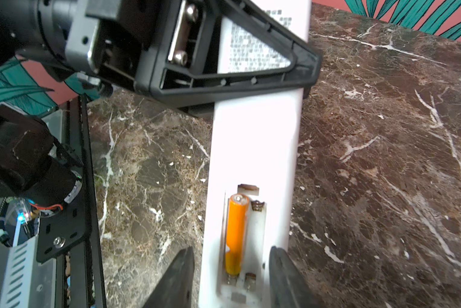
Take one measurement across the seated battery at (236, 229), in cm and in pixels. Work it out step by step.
Actual span ≈ 4.3 cm
Opposite edges: (232, 275), (240, 194)
Span in the image = √((240 − 232)² + (275 − 194)²) = 81 px
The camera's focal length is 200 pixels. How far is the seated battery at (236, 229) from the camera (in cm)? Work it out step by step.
Depth = focal length × actual span / span in the image = 200 × 4.3 / 81 = 10.6 cm
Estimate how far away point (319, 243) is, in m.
0.234
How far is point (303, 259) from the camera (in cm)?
22.7
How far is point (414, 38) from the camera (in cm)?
42.4
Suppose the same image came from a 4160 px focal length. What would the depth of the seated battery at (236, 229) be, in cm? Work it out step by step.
Depth = focal length × actual span / span in the image = 4160 × 4.3 / 81 = 220.8 cm
